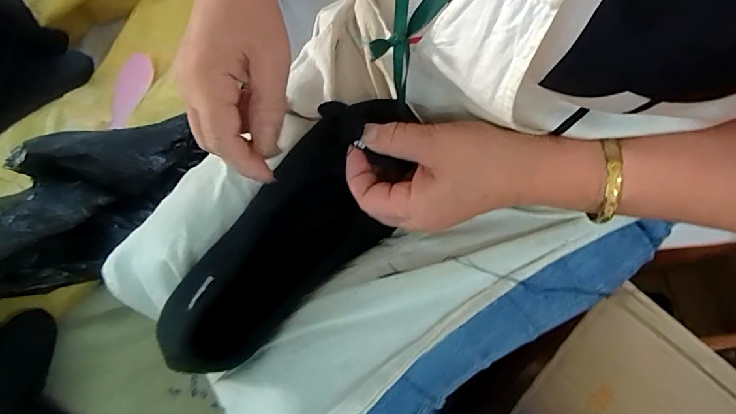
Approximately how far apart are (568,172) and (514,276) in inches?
3.53

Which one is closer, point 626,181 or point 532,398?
point 626,181

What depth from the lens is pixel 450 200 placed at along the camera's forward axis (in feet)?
0.87

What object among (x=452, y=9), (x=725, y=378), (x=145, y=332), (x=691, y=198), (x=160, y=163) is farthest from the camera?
(x=145, y=332)

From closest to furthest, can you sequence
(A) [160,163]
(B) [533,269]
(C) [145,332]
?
1. (B) [533,269]
2. (A) [160,163]
3. (C) [145,332]

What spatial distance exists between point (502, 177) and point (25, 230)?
555 mm

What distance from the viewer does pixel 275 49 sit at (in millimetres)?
273

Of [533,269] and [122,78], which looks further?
[122,78]

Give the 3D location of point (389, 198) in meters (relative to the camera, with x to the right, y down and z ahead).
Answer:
(0.014, -0.006, 0.283)

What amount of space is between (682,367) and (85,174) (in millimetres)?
718

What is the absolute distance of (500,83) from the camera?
19.7cm

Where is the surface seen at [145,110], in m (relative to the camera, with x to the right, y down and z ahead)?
(-0.373, -0.163, 0.735)

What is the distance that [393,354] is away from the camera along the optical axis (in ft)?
0.89

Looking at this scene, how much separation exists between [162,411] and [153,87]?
54.8 centimetres

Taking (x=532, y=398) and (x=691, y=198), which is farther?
(x=532, y=398)

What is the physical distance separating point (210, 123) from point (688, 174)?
0.27m

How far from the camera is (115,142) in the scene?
0.57 meters

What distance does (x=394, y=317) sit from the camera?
286 mm

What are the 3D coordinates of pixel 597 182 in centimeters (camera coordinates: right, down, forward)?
(13.1, -1.4, 25.0)

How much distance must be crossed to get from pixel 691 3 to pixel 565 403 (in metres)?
0.40

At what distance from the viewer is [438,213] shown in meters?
0.27

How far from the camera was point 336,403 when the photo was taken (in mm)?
257

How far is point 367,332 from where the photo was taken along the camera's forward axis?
0.28 meters
